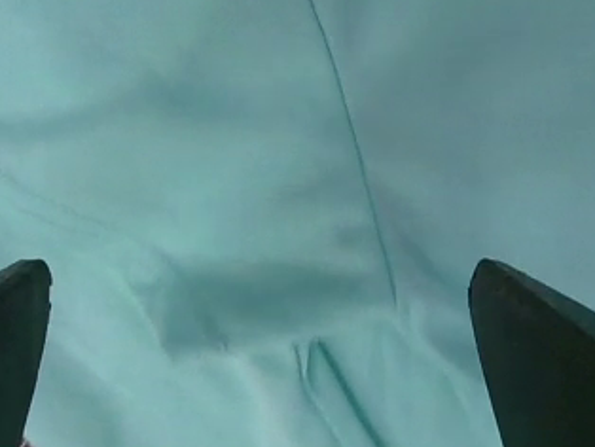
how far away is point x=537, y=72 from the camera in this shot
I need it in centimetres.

17.9

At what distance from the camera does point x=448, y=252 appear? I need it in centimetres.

19.8

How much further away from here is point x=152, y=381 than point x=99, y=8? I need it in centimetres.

4.2

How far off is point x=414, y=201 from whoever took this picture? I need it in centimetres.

19.4

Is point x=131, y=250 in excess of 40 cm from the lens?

no

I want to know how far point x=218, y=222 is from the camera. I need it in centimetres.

20.0

